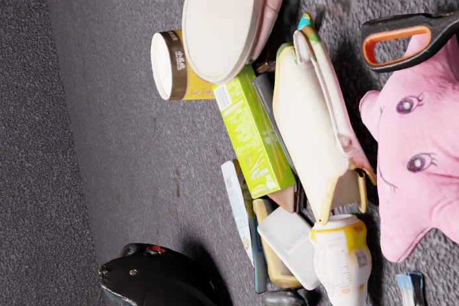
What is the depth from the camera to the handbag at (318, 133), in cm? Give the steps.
Edge pixels: (295, 31), (363, 211)
Physical size across the line of sight ≈ 18.8 cm
Size in pixels = √((363 - 295)² + (211 - 31)²) = 192 px
Focal length ≈ 600 px
Distance from the camera = focal length · physical size / size in pixels = 600 · 18.8 / 192 = 58.8 cm
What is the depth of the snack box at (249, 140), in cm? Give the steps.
Edge pixels: (232, 79), (276, 192)
Physical size across the line of sight ≈ 15.1 cm
Size in pixels = √((276 - 232)² + (192 - 79)²) = 121 px
Distance from the camera = focal length · physical size / size in pixels = 600 · 15.1 / 121 = 74.9 cm
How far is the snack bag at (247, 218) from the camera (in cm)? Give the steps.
Edge pixels: (229, 160), (265, 291)
Physical size across the line of sight ≈ 19.5 cm
Size in pixels = √((265 - 229)² + (291 - 160)²) = 136 px
Distance from the camera = focal length · physical size / size in pixels = 600 · 19.5 / 136 = 86.0 cm
